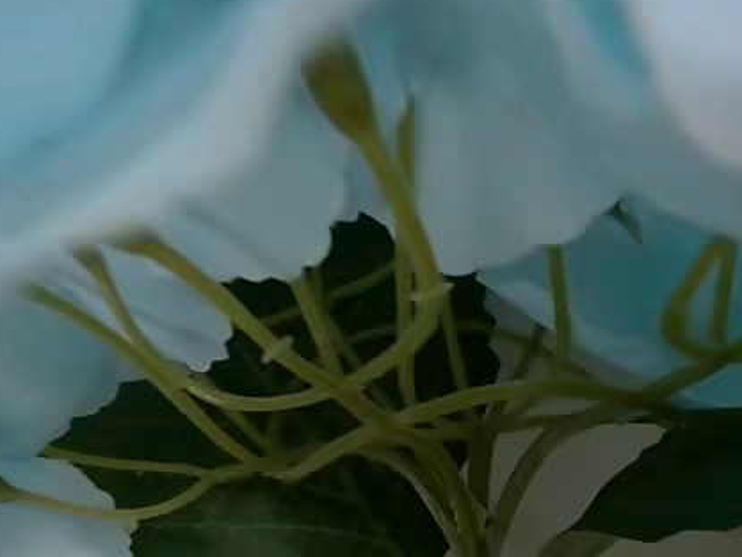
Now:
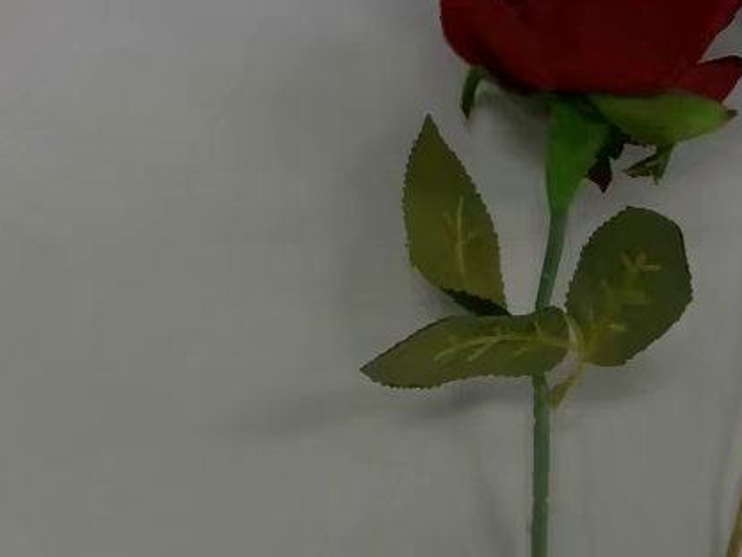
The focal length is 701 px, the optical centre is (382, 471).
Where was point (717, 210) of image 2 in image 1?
out of view
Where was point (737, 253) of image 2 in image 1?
out of view
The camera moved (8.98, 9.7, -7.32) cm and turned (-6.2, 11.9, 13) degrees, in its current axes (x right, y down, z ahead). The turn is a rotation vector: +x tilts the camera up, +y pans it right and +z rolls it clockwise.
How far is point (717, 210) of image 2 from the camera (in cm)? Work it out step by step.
In image 1: out of view, so can't triangulate
Estimated depth ≈ 23.6 cm
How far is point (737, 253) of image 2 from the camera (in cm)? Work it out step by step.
In image 1: out of view, so can't triangulate
Estimated depth ≈ 24.0 cm
